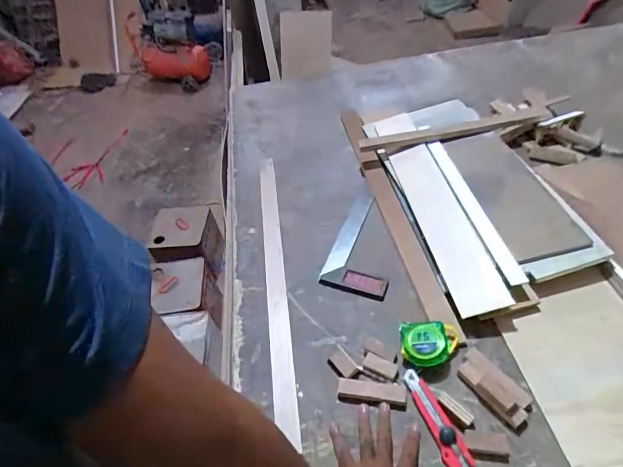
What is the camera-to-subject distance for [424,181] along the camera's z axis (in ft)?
2.906

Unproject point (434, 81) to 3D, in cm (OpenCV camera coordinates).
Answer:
(37.9, -47.1, 120.4)

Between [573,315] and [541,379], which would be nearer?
[541,379]

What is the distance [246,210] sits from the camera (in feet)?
2.909

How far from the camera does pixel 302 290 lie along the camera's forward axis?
74.2 cm

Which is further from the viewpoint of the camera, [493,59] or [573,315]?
[493,59]

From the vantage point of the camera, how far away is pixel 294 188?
2.955 ft

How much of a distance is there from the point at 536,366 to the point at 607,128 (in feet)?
2.716

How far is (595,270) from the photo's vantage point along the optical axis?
663 mm

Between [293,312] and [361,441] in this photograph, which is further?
[293,312]

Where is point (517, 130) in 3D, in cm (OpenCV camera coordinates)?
(49.0, -24.5, 92.5)

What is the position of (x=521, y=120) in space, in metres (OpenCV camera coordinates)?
(0.494, -0.266, 0.915)

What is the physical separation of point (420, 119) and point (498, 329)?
23.66 inches

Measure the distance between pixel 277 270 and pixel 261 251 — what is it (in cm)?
6.6

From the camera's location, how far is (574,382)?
57.0cm

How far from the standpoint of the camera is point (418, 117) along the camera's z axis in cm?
103.1

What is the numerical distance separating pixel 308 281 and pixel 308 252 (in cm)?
7.7

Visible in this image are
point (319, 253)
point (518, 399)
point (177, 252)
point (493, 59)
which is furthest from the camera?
point (177, 252)

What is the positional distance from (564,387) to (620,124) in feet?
2.808

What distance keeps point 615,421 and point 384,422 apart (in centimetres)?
30.9

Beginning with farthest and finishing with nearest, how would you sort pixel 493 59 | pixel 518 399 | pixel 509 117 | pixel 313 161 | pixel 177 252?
pixel 177 252, pixel 493 59, pixel 313 161, pixel 509 117, pixel 518 399

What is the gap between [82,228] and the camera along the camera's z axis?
0.221 meters

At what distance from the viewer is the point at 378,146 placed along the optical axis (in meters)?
0.891
